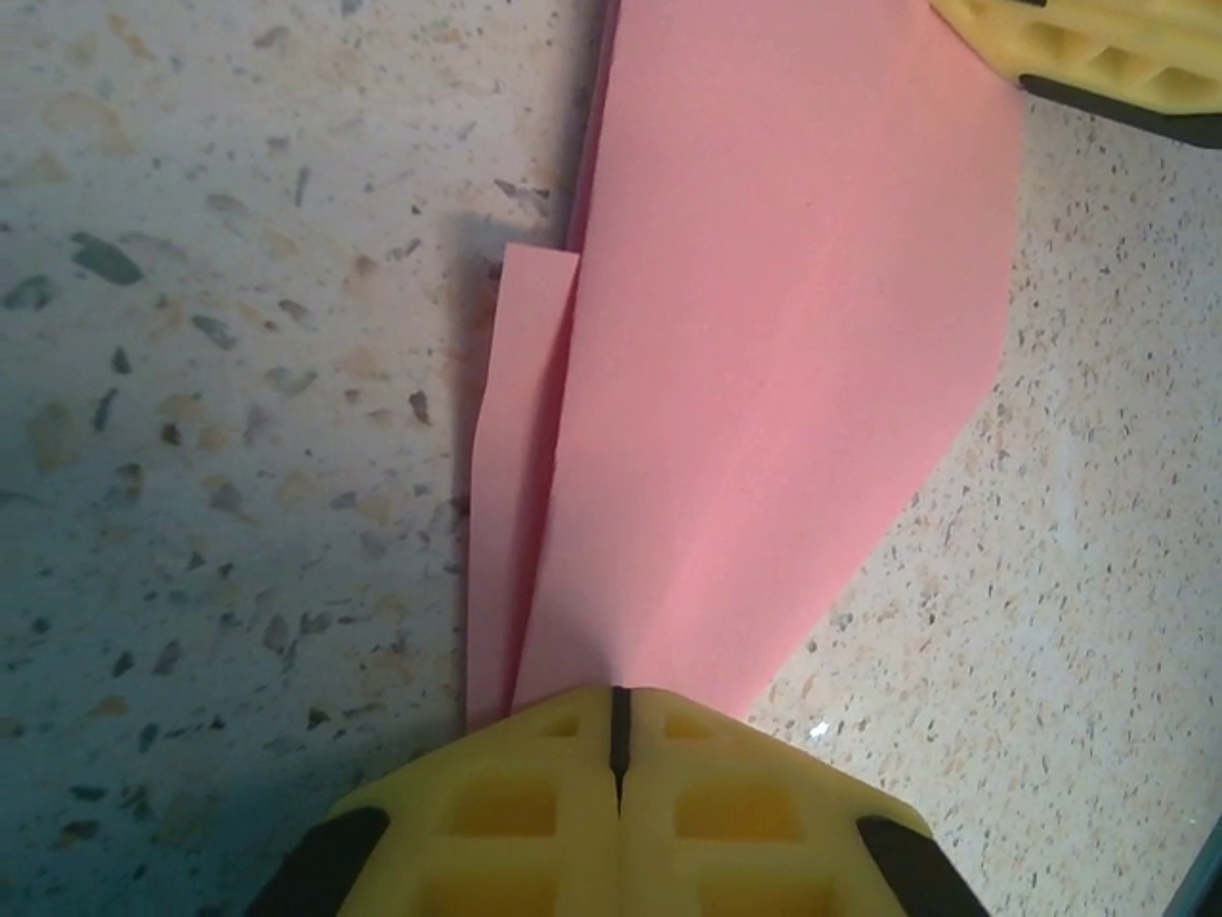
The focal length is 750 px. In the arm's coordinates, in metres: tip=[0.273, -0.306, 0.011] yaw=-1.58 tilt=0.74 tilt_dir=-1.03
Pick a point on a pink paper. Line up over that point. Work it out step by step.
Pink paper: pixel (764, 344)
Going straight down, the gripper lands at: (604, 720)
Offset right in the image: about 0.027 m
Offset up in the image: about 0.048 m
Image right, in the arm's axes = (cos(yaw), sin(yaw)) = (cos(-1.58), sin(-1.58)) = (-0.009, -1.000)
Image up, in the arm's axes = (-sin(yaw), cos(yaw)) = (1.000, -0.009)
Move = offset right * image right + offset up * image up = 0.027 * (-0.009, -1.000) + 0.048 * (1.000, -0.009) = (0.048, -0.027) m
Goal = tip + move = (0.273, -0.306) + (0.048, -0.027) = (0.321, -0.333) m
Distance to move = sqrt(0.048^2 + (-0.027)^2) = 0.055 m
Lined up before the move (within 0.02 m)? 0.055 >= 0.02, so no
